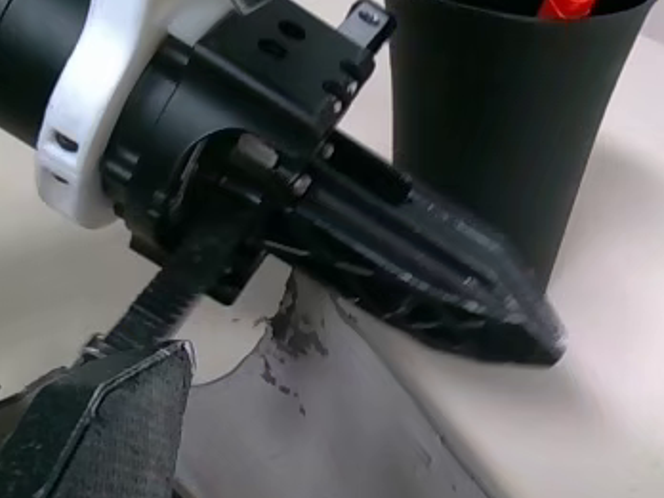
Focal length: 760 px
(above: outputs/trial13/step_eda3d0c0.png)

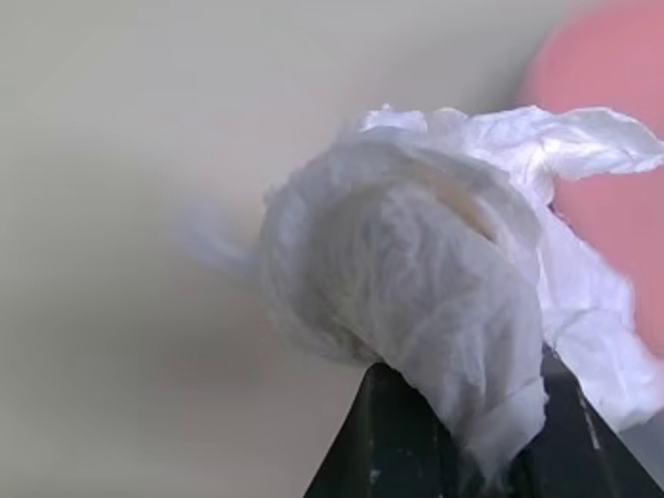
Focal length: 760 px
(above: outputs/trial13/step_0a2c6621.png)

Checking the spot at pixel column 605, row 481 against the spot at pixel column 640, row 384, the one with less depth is the spot at pixel column 605, row 481.
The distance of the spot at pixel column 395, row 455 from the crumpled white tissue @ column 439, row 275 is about 19 mm.
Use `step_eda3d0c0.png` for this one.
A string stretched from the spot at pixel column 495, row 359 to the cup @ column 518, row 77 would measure 80 mm.
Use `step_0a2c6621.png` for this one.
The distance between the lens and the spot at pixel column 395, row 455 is 65 mm.
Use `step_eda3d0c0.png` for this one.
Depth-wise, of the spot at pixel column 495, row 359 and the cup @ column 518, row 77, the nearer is the spot at pixel column 495, row 359.
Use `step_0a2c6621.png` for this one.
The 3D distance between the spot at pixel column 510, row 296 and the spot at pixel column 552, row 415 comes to 12 mm.
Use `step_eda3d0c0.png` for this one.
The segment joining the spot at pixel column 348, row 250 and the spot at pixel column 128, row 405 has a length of 88 mm.
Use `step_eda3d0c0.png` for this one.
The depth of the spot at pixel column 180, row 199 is 158 mm.
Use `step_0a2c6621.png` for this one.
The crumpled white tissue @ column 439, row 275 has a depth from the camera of 74 mm.
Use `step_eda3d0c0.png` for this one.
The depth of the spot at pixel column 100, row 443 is 72 mm.
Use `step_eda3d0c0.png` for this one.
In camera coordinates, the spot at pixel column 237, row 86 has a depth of 152 mm.
